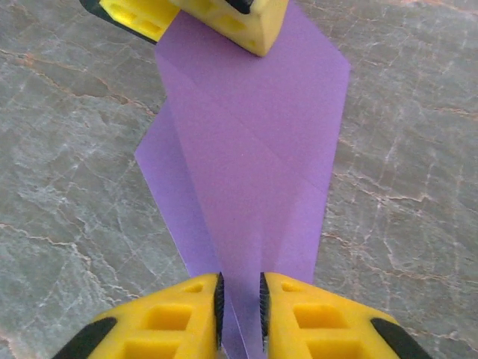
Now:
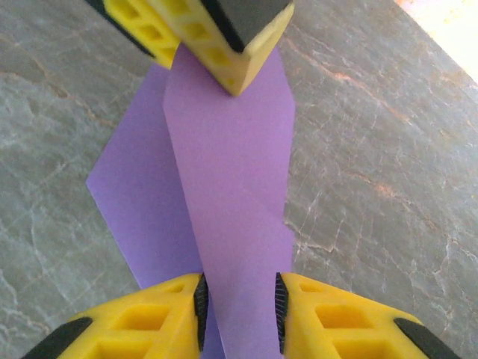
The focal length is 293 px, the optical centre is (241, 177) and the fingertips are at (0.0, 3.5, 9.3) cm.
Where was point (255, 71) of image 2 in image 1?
[275, 28]
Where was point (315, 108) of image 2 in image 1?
[379, 45]
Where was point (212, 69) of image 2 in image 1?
[232, 36]
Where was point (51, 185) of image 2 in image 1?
[127, 180]
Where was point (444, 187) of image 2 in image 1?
out of view
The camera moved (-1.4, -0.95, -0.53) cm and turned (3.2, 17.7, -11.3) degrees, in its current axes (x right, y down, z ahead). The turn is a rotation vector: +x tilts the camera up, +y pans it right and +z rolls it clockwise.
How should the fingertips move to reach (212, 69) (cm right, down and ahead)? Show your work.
Match in image 1: (232, 36)
Lens distortion: small
Without the rotation = (232, 36) rotated by (-3.2, -17.7, 11.3) degrees = (167, 42)
Parallax in x = 167 - 212 = -45 px
Pixels from centre = 167 - 241 = -74 px
Depth = (focal length · move right - pixels from centre · move ahead) / parallax = (293 · (-1.4) - (-74) · (-0.53)) / (-45) = (-410.2 - 39.22) / (-45) = -449.42 / (-45) = 10.0 cm
Right of the camera = (x - centre x) · depth / focal length = (212 - 241) · 10.0 / 293 = -1.0 cm
Down from the camera = (y - centre y) · depth / focal length = (69 - 177) · 10.0 / 293 = -3.7 cm
From the fingertips = (right, down, depth) - fingertips = (-1.0, -3.7, 10.0) - (0.0, 3.5, 9.3) = (-1.0, -7.2, 0.7) cm
Between the fingers? no
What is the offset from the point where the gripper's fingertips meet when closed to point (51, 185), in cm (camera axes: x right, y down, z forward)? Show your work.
Match in image 1: (127, 180)
Lens distortion: small
Without the rotation = (127, 180) rotated by (-3.2, -17.7, 11.3) degrees = (5, 162)
Parallax in x = 5 - 51 = -46 px
Pixels from centre = 5 - 241 = -236 px
Depth = (focal length · move right - pixels from centre · move ahead) / parallax = (293 · (-1.4) - (-236) · (-0.53)) / (-46) = (-410.2 - 125.08) / (-46) = -535.28 / (-46) = 11.6 cm
Right of the camera = (x - centre x) · depth / focal length = (51 - 241) · 11.6 / 293 = -7.5 cm
Down from the camera = (y - centre y) · depth / focal length = (185 - 177) · 11.6 / 293 = 0.3 cm
From the fingertips = (right, down, depth) - fingertips = (-7.5, 0.3, 11.6) - (0.0, 3.5, 9.3) = (-7.5, -3.2, 2.3) cm
Between the fingers? no
